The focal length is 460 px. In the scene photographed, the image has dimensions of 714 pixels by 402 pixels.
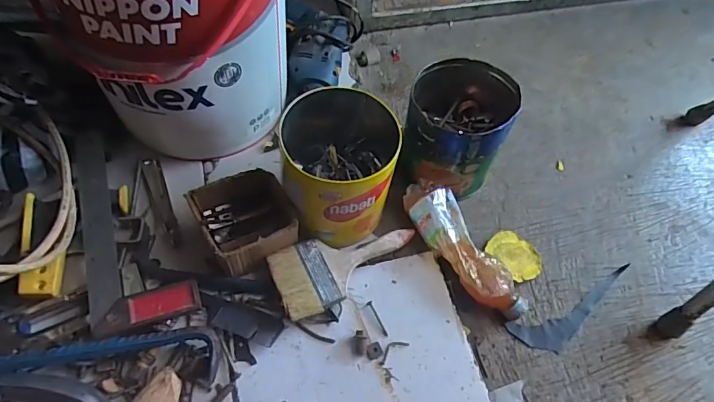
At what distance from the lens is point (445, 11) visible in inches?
36.11

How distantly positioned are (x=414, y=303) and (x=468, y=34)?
0.57 metres

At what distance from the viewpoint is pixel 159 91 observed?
22.22 inches

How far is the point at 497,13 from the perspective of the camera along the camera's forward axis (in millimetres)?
937

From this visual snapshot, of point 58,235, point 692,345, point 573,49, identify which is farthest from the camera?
point 573,49

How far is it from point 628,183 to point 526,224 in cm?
19.8

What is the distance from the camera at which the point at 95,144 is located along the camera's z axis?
64.4 centimetres

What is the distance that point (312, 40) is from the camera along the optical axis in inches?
29.68

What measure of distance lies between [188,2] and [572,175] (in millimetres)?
614

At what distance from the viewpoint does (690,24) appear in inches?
37.60

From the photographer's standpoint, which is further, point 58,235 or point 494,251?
point 494,251

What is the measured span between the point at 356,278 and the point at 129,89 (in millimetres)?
377

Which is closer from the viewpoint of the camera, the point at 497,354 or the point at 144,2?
the point at 144,2

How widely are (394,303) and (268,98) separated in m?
0.35

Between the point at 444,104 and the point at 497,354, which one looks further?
the point at 444,104

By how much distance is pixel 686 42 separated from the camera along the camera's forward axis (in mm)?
929

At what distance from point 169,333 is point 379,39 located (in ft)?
2.14

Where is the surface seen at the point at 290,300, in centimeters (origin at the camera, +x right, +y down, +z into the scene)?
(-8.0, 12.0, 55.0)

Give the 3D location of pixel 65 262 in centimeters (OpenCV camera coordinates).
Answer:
(-37.1, 7.9, 57.9)

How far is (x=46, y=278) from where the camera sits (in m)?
0.55

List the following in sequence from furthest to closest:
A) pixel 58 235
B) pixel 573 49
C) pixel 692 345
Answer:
1. pixel 573 49
2. pixel 692 345
3. pixel 58 235

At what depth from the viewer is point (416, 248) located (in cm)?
64.8

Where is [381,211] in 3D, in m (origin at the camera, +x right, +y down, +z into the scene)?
(0.034, 0.014, 0.632)
